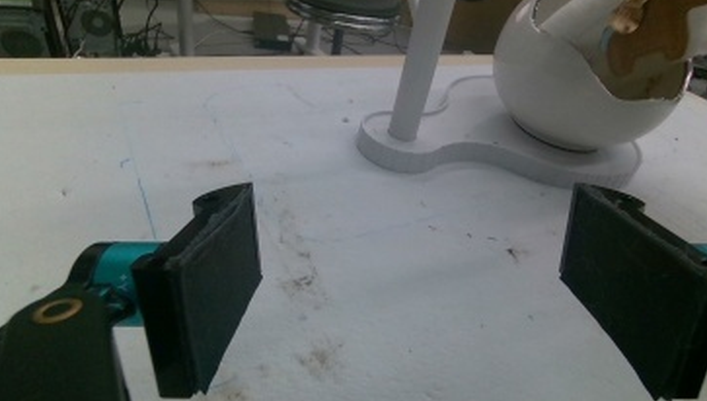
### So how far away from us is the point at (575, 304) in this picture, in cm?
21.2 centimetres.

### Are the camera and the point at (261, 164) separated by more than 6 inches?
Yes.

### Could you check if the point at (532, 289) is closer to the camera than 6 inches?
No.

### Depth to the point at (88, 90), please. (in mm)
296 millimetres.

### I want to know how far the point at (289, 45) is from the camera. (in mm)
2173 millimetres.

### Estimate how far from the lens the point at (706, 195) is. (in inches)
13.2 inches.

